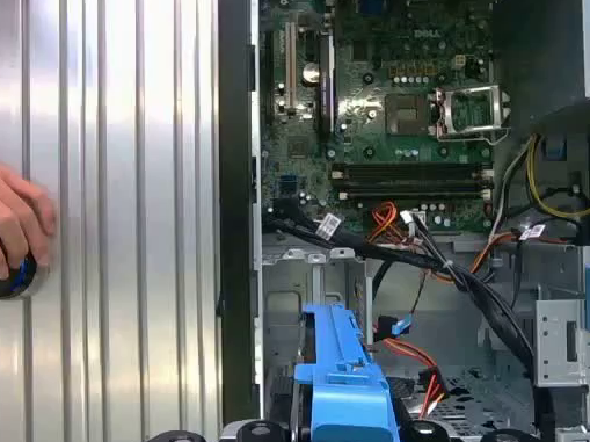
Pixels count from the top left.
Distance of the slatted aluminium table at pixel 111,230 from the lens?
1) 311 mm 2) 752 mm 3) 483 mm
3
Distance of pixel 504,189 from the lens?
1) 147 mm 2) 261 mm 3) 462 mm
3
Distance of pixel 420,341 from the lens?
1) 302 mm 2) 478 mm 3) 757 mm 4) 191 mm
2
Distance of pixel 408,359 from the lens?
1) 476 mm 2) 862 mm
1
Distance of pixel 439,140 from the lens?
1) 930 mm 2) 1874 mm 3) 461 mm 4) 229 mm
3
